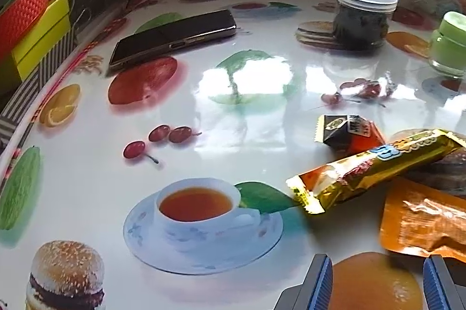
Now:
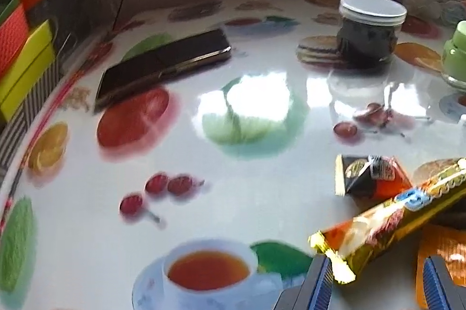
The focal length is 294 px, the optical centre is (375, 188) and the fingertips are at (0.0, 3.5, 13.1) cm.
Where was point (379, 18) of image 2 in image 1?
[371, 5]
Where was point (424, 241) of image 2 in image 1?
[392, 190]
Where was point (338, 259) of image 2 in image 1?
[311, 197]
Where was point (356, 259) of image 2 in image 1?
[325, 196]
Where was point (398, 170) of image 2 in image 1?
[373, 129]
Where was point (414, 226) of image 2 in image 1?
[384, 176]
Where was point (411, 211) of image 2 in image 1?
[381, 160]
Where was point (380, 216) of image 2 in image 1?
[353, 163]
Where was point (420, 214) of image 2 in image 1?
[390, 166]
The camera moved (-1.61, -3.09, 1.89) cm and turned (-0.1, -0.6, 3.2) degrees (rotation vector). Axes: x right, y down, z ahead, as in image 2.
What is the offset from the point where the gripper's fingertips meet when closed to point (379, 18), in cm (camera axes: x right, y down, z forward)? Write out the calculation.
Same point in image 1: (371, 5)
Lens distortion: too large to triangulate
Estimated depth: about 25.2 cm
Right of the camera: about 0.4 cm
Down from the camera: about -16.6 cm
From the fingertips = (right, down, depth) - fingertips = (0.4, -16.6, 25.2) - (0.0, 3.5, 13.1) = (0.4, -20.1, 12.1) cm
Between the fingers? no
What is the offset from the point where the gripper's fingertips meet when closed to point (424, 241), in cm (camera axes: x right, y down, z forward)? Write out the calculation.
Same point in image 1: (392, 190)
Lens distortion: small
With the camera's turn undone = (392, 190) rotated by (0.1, 0.6, -3.2) degrees = (395, 188)
Shift in y = 188 - 241 = -53 px
Pixels from centre = 188 - 188 = 0 px
Depth = (focal length * move down - pixels from centre * move ahead) / shift = (294 * (-3.09) - 0 * 1.89) / (-53) = (-908.46 - 0) / (-53) = -908.46 / (-53) = 17.1 cm
Right of the camera = (x - centre x) * depth / focal length = (424 - 375) * 17.1 / 294 = 2.9 cm
Down from the camera = (y - centre y) * depth / focal length = (241 - 188) * 17.1 / 294 = 3.1 cm
From the fingertips = (right, down, depth) - fingertips = (2.9, 3.1, 17.1) - (0.0, 3.5, 13.1) = (2.9, -0.4, 4.0) cm
Between the fingers? no
